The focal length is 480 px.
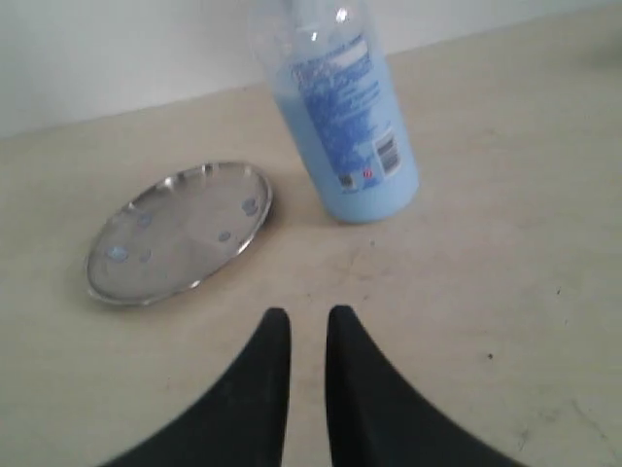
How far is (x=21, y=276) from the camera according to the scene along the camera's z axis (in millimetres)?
534

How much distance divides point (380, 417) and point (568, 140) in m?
0.389

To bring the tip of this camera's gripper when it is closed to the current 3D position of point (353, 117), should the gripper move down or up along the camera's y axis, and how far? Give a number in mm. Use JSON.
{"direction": "up", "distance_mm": 99}

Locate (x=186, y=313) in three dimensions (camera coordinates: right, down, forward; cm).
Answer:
(-10.1, 8.2, 39.3)

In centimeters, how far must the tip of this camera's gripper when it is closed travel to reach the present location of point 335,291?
23.7

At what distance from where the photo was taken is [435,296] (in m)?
0.320

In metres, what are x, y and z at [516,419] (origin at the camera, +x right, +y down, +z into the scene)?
(0.105, 0.104, 0.245)

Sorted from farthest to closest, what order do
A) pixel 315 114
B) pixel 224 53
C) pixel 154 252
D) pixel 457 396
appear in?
pixel 224 53, pixel 154 252, pixel 315 114, pixel 457 396

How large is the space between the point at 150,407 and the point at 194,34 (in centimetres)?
54.5

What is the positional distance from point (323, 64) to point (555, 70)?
0.295 m

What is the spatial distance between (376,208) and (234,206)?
0.541 feet

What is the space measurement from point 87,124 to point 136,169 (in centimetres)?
30.2

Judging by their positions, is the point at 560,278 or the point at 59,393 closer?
the point at 560,278

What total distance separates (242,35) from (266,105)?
0.372 feet

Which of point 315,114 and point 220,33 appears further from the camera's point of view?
point 220,33

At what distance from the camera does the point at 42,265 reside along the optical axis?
537 mm

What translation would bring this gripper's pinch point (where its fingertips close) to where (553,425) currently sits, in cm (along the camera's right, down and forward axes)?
(12.0, 7.2, 11.7)

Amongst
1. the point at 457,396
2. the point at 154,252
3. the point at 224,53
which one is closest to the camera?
the point at 457,396

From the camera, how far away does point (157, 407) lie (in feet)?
1.083

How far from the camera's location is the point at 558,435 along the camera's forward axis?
0.233m

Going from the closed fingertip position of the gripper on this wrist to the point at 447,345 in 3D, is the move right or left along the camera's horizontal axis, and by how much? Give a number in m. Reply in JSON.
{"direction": "right", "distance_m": 0.083}

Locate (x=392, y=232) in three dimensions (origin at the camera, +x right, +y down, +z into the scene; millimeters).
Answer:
(66, 15, 383)

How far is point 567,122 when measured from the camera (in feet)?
1.354

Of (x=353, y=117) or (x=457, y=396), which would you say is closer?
(x=457, y=396)

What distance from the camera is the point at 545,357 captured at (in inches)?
10.39

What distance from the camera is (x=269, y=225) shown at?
0.447 meters

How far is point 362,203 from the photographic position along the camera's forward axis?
38.6 centimetres
